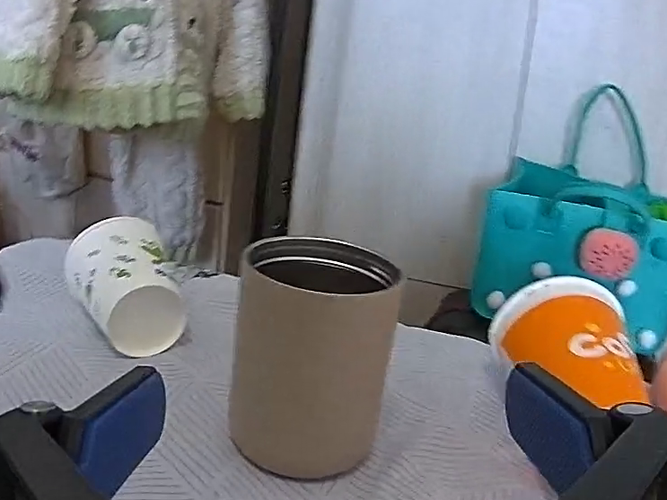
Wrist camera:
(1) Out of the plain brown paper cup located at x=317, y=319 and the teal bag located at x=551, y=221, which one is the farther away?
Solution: teal bag
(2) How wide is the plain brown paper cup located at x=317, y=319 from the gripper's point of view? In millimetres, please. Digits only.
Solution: 69
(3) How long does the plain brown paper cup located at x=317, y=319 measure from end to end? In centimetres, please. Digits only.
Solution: 11.6
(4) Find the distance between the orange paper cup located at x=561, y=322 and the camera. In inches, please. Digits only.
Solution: 14.5
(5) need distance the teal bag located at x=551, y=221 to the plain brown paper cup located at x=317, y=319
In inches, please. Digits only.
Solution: 25.3
